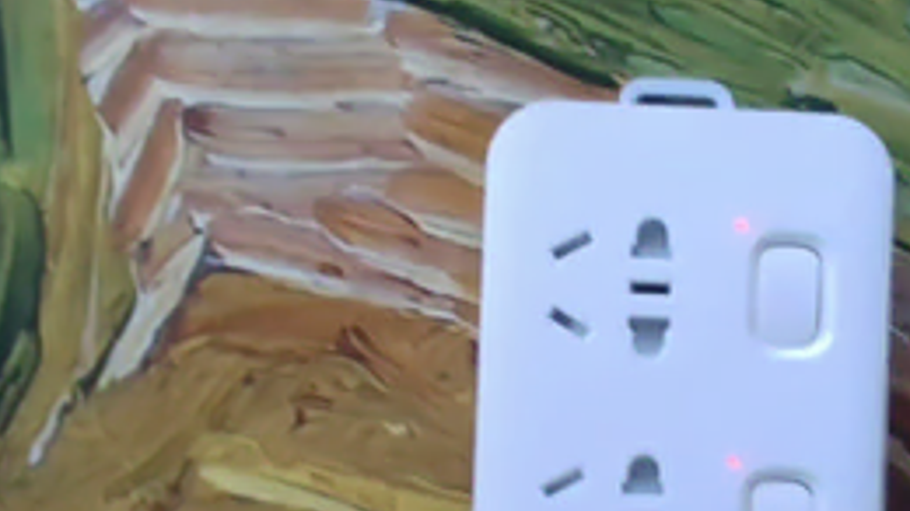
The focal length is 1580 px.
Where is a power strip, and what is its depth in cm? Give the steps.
Location: (687, 295)
Opposite edges: (477, 467), (879, 480)
Span in pixels = √((879 − 477)² + (480 − 467)²) = 402 px
True span ≈ 7.1 cm
Depth = focal length × true span ÷ span in pixels = 1580 × 7.1 ÷ 402 = 27.9 cm
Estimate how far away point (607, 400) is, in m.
0.277
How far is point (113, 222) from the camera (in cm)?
30.0
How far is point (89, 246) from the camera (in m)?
0.300
